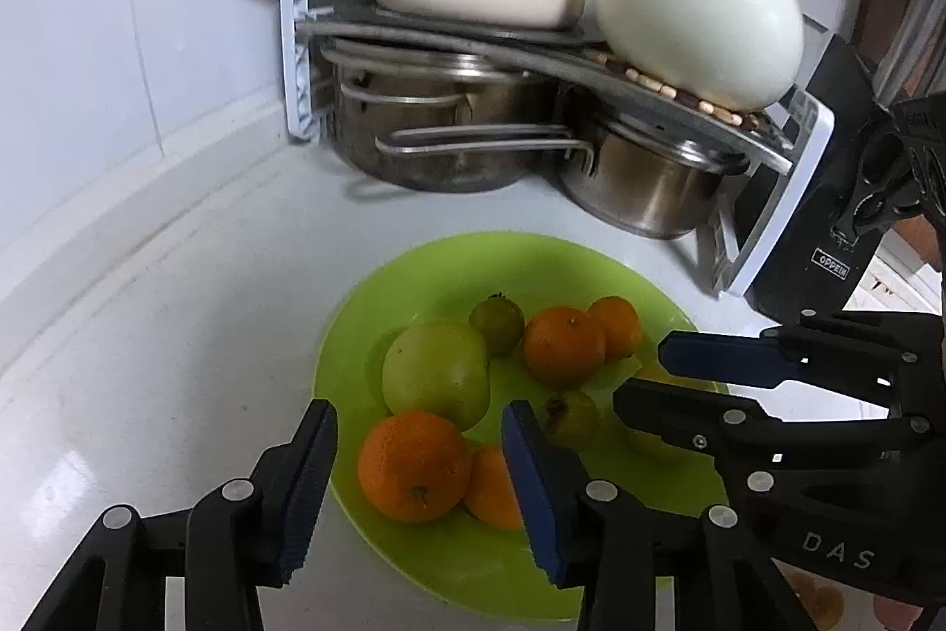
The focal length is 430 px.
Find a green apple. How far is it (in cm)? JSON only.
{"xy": [435, 376], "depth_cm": 16.4}
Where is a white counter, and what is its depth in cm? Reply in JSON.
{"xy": [113, 317], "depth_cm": 22.6}
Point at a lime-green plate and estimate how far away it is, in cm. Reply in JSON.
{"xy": [598, 268], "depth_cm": 25.6}
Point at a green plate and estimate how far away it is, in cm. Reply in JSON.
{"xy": [563, 261], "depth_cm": 26.1}
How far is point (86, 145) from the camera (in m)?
0.210
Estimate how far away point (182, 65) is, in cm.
24.9
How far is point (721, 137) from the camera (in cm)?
19.7
